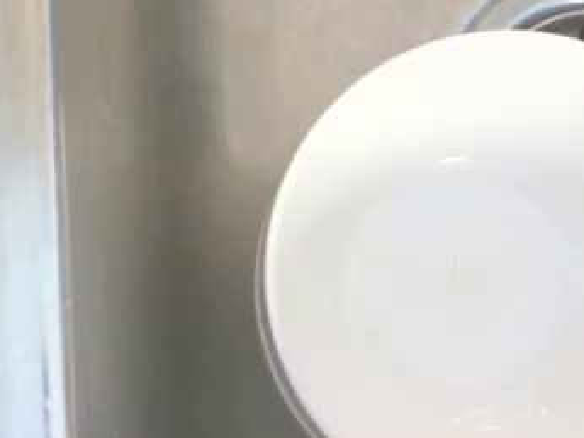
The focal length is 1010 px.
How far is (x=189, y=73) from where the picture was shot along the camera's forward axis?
0.41 m

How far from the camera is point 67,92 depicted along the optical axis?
0.759 ft

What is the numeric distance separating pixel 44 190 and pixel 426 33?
0.24 metres

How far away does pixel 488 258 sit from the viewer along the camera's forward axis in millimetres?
334

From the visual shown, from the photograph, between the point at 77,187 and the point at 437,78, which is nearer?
the point at 77,187

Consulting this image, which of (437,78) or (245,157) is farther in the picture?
(245,157)

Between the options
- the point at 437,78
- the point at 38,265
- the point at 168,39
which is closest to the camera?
the point at 38,265

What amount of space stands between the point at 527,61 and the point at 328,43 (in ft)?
0.38

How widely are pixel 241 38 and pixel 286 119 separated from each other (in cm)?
3.8

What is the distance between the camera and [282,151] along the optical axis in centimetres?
41.2

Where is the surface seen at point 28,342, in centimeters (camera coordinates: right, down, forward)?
(-5.6, 2.6, 21.4)

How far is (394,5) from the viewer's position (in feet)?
1.37

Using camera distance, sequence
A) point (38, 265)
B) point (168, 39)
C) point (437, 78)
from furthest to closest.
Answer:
1. point (168, 39)
2. point (437, 78)
3. point (38, 265)

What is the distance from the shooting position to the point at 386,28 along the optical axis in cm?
41.7

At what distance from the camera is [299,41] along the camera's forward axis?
0.41 meters

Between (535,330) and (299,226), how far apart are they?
85 mm

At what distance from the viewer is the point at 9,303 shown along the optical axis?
0.701 feet

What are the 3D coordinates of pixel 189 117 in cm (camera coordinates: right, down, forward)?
(-4.1, -4.1, 40.9)

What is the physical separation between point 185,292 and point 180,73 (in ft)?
0.29

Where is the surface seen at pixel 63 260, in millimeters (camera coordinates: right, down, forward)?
(-49, 9, 218)

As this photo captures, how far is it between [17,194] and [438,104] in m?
0.15

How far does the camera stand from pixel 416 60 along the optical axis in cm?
31.6

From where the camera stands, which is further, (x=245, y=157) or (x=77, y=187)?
(x=245, y=157)
